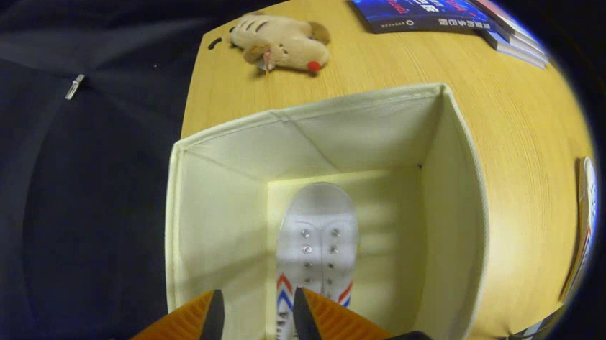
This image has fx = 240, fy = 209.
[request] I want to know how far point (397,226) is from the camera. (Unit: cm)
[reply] ~24.9 centimetres
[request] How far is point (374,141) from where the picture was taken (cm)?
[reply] ~18.6 centimetres
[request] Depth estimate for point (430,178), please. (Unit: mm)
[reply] ~213 millimetres
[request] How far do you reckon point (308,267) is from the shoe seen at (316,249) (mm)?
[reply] ~24 millimetres
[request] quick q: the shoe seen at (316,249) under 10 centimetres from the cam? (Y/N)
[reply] N
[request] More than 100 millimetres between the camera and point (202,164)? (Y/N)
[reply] Y
